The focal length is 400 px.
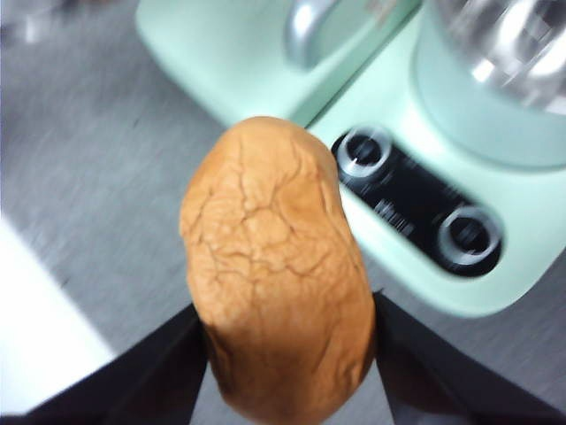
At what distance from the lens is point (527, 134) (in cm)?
21.8

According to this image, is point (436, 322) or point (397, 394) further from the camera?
point (436, 322)

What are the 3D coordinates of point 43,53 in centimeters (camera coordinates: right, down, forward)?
(-26.4, -16.9, 42.8)

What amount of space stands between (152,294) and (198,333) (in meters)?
0.264

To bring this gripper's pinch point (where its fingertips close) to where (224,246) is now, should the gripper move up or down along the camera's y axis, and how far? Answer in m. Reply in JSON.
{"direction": "up", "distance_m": 0.021}

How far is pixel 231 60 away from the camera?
28.5cm

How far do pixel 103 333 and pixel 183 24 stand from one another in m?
0.262

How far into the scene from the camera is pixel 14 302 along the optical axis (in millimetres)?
367

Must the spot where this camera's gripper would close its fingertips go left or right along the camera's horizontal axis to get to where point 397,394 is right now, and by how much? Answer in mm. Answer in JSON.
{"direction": "right", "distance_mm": 25}

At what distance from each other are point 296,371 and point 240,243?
0.108ft

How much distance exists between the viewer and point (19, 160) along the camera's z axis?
40.2 centimetres

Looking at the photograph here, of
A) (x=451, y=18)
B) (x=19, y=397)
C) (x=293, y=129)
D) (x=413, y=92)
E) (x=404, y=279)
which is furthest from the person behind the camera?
(x=19, y=397)

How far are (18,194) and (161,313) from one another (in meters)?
0.196

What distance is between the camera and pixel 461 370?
7.8 cm

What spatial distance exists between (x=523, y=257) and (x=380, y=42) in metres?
0.178

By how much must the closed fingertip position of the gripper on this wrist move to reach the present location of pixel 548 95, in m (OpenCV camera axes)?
(0.121, -0.084, 0.065)

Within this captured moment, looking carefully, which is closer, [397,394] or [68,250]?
[397,394]

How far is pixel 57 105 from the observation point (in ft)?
1.343

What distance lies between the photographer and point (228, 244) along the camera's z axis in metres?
0.097

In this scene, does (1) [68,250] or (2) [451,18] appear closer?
(2) [451,18]

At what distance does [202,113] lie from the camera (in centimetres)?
37.9

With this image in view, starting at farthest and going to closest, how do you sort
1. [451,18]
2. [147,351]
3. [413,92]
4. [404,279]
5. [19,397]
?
[19,397]
[413,92]
[404,279]
[451,18]
[147,351]

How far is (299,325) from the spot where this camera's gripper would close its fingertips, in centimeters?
3.0

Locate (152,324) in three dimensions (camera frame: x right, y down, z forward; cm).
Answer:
(-11.7, 9.6, 34.0)

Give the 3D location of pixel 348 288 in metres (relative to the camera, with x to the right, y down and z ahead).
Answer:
(0.014, 0.019, 0.097)

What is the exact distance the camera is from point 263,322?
94mm
